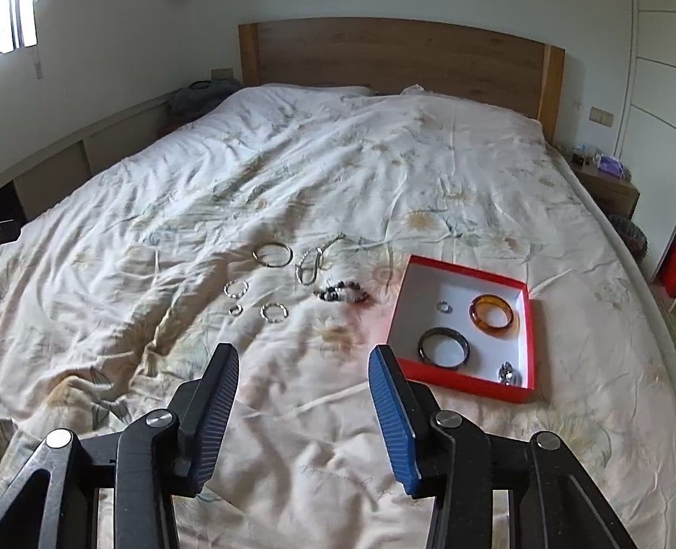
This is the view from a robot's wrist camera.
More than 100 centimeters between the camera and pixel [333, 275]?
No

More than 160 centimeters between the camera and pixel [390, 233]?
No

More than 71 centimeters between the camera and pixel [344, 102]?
Yes

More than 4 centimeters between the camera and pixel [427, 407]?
Yes

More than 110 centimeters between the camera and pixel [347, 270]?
No

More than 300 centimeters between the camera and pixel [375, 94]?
No

